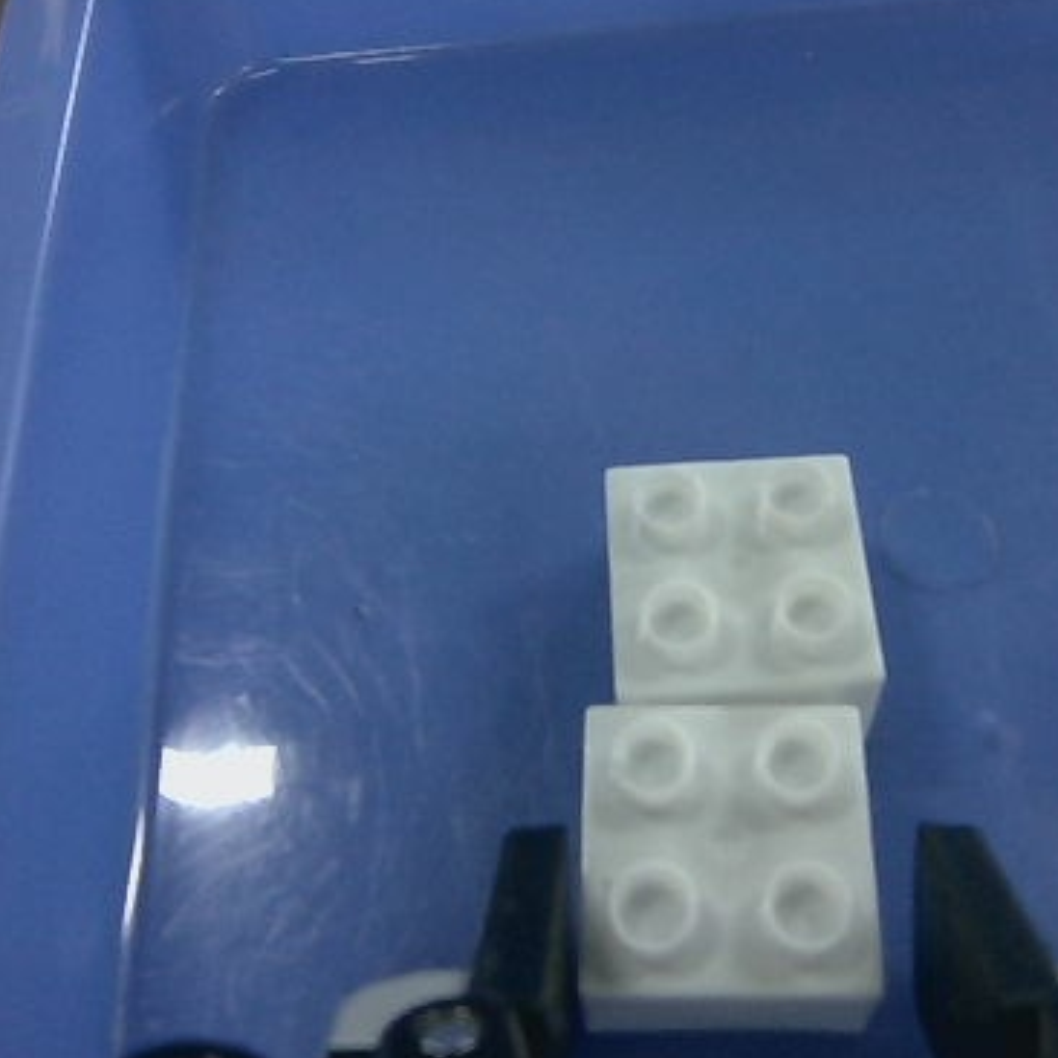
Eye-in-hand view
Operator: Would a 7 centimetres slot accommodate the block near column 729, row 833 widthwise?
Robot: Yes
